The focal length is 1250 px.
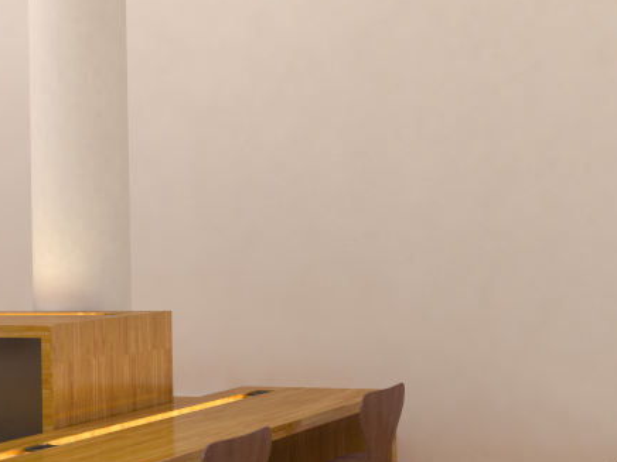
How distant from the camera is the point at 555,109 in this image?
639 cm

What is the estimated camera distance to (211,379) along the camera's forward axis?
7.38 metres

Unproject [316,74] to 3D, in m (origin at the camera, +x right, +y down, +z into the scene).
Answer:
(0.05, -0.88, 7.05)

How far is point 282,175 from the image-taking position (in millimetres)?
7152

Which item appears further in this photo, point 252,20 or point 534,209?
point 252,20

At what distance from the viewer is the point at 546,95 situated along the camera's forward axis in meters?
6.42

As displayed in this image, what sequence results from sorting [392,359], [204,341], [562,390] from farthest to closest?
[204,341] → [392,359] → [562,390]

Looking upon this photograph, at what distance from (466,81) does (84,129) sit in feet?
6.82

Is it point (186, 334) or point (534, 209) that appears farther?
point (186, 334)

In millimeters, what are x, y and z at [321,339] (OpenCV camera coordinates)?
(79, 605, 7040)

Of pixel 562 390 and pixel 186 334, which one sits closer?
pixel 562 390

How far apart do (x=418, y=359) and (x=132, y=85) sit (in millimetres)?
2419

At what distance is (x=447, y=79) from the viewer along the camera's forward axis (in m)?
6.68

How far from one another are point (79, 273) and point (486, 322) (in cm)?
216

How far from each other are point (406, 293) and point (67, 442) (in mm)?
2695

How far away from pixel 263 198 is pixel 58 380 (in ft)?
8.74

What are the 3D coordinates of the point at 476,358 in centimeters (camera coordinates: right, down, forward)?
(89, 68, 661)

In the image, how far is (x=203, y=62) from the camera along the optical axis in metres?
7.39

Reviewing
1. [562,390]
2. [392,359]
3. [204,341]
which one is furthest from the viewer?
[204,341]

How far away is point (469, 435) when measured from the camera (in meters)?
6.63

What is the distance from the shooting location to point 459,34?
6642 millimetres

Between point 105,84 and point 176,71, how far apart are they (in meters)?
1.78

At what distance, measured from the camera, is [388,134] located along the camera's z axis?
22.4 feet
